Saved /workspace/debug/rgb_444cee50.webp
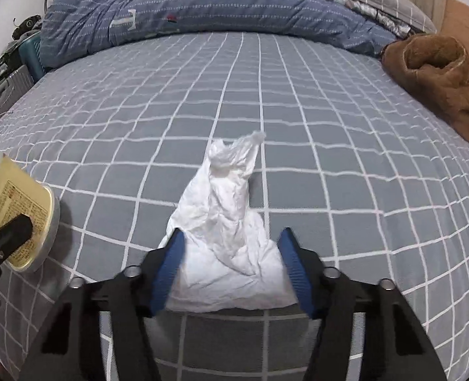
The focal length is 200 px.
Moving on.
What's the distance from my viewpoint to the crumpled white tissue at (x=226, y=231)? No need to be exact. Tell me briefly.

Approximately 11 cm.

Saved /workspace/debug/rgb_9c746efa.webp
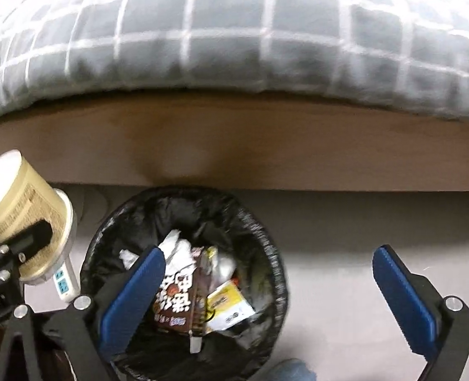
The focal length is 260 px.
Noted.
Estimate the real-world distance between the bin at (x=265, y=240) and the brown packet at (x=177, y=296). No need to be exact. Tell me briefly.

Looks like 20 cm.

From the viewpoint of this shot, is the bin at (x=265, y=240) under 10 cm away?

No

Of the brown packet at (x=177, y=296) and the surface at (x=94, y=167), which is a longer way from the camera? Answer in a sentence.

The brown packet at (x=177, y=296), it's more distant.

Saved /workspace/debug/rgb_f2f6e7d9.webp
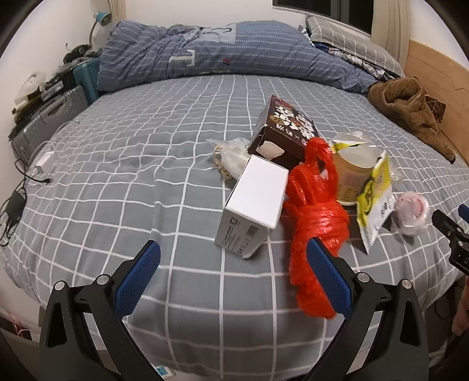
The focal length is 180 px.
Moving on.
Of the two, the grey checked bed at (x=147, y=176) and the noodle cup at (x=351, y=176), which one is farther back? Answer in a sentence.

The grey checked bed is the more distant one.

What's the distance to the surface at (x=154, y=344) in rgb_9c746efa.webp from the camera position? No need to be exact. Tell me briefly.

Approximately 33 cm.

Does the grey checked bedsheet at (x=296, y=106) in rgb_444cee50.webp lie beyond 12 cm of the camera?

Yes

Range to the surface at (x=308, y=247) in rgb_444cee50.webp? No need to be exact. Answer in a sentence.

The surface at (x=308, y=247) in rgb_444cee50.webp sits about 13 cm away.

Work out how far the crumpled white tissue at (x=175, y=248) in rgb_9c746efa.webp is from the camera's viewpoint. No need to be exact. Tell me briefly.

Close to 44 cm.

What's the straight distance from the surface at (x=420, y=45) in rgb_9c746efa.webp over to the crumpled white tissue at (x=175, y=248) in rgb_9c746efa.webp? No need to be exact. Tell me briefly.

Around 45 cm.

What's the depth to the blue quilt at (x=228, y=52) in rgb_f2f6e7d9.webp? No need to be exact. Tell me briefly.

Maybe 62 cm.

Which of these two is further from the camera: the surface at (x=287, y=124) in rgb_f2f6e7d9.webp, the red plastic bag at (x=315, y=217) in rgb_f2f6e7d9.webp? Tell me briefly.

Farther: the surface at (x=287, y=124) in rgb_f2f6e7d9.webp

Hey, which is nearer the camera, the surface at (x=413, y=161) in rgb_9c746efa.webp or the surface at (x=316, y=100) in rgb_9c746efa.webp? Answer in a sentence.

The surface at (x=316, y=100) in rgb_9c746efa.webp is the nearer one.

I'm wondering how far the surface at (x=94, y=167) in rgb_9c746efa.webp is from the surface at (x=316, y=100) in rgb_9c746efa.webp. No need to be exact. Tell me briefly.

About 30 cm apart.

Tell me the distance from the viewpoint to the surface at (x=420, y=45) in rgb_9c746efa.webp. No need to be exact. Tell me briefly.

Roughly 12 cm from the viewpoint.

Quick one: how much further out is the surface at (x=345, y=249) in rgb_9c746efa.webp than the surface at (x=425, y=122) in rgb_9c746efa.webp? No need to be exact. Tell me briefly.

Around 35 cm, I think.

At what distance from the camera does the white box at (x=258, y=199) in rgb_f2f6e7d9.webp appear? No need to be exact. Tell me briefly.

Around 14 cm.

